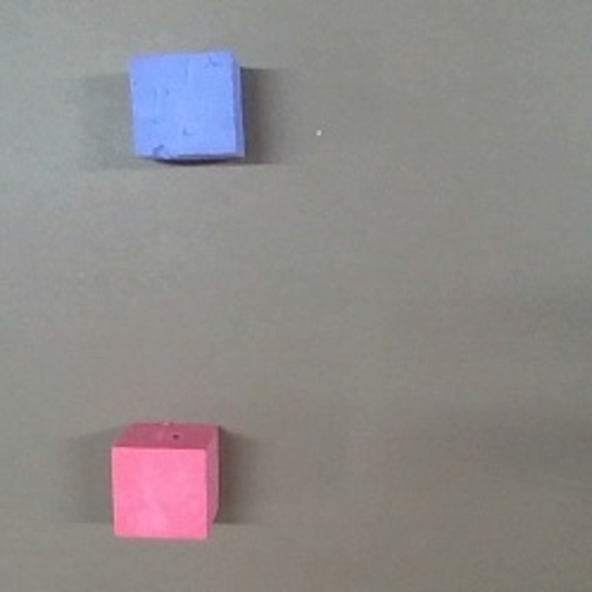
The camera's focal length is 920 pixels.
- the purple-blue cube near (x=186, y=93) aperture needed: 2.6 inches
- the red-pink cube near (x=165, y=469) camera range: 22.7 inches
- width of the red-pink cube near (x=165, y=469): 2.6 inches
